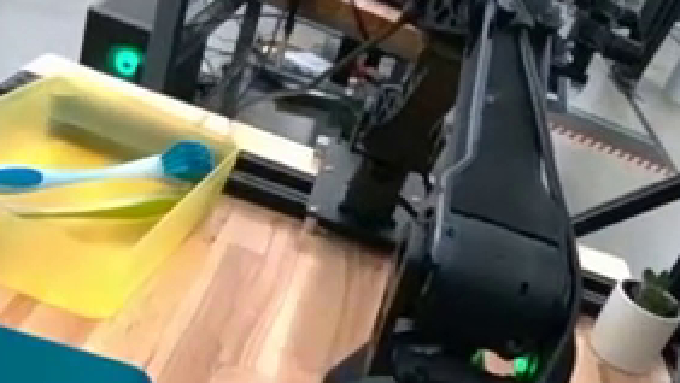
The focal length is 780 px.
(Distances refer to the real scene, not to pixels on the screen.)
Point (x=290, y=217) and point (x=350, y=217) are 63 mm apart.
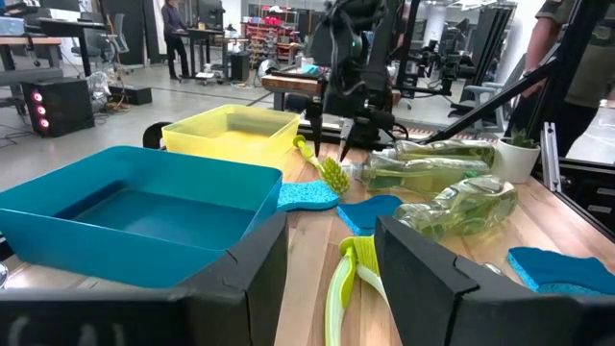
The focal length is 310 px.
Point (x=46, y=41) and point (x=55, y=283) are 3671 mm apart.
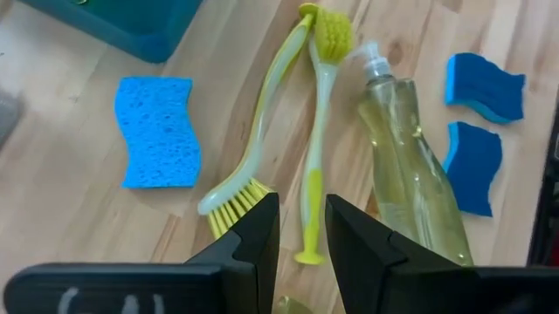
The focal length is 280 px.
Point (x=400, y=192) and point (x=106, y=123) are 292 mm apart.
